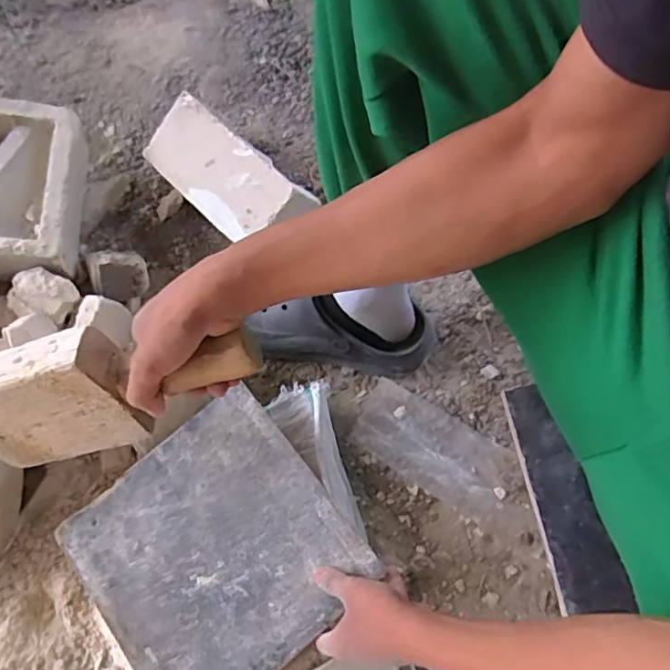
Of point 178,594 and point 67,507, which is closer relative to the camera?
point 178,594

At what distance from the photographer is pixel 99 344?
1.472ft

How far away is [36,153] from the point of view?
0.69 m

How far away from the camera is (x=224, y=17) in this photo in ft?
3.06

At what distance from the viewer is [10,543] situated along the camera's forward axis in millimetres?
629

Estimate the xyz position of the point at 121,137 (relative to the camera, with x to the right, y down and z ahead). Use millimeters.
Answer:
(-313, -289, 855)

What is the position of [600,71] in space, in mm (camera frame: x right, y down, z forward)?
(129, -128, 282)

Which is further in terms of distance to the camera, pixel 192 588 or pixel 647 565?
pixel 192 588

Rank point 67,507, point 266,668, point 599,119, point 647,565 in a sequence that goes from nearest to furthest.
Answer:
point 599,119
point 647,565
point 266,668
point 67,507

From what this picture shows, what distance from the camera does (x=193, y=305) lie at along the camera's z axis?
0.40 m

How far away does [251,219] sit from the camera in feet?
2.30

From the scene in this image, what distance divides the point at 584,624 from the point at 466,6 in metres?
0.37

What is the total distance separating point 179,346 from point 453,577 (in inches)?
16.08

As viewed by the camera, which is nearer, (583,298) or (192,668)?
(583,298)

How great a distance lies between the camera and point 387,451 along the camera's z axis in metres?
0.66

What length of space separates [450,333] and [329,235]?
36.6 centimetres

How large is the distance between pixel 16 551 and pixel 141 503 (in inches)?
6.35

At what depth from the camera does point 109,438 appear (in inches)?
19.10

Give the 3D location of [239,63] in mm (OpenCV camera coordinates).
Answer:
(-146, -414, 891)

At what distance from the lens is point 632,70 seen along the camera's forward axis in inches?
10.81

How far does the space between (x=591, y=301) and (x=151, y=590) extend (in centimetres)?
47.7

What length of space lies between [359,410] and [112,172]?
1.617ft

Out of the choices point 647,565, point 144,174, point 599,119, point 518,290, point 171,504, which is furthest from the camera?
point 144,174
